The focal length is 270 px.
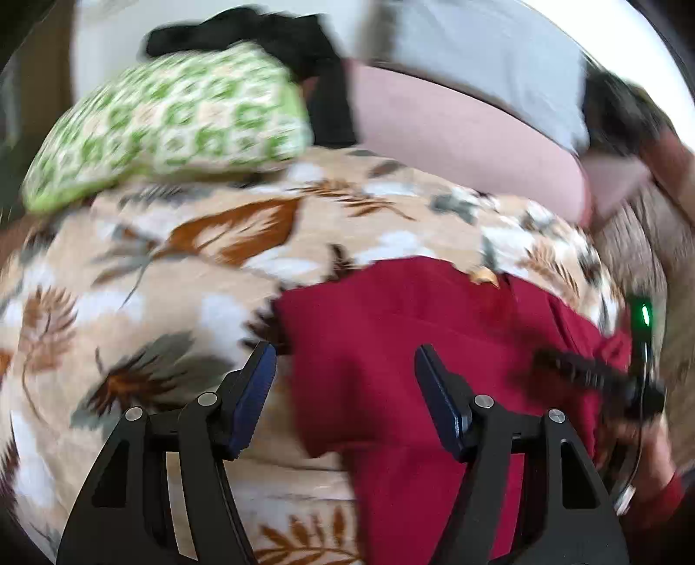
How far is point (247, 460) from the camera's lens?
149 mm

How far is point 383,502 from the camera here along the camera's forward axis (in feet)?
0.459

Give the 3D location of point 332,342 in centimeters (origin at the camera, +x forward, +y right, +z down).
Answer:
(20.2, -0.9, 4.4)

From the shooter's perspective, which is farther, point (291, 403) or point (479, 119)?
point (479, 119)

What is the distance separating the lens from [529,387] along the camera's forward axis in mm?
222

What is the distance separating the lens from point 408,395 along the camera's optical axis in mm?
182

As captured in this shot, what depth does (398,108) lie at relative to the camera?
38.7cm

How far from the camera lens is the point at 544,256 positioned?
391 mm

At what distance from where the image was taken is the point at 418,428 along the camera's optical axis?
0.549 ft

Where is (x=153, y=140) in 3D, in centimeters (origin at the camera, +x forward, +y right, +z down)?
(23.4, -23.8, -18.0)

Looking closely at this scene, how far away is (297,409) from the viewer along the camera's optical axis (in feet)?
0.599

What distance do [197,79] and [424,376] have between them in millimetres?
397

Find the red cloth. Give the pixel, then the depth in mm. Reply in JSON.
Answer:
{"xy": [391, 347], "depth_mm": 214}

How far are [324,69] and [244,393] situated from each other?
0.507 meters

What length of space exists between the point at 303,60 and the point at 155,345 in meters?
0.484

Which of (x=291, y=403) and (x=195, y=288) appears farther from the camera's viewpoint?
(x=195, y=288)

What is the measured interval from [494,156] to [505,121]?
0.118m

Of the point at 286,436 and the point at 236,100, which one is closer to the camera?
the point at 286,436
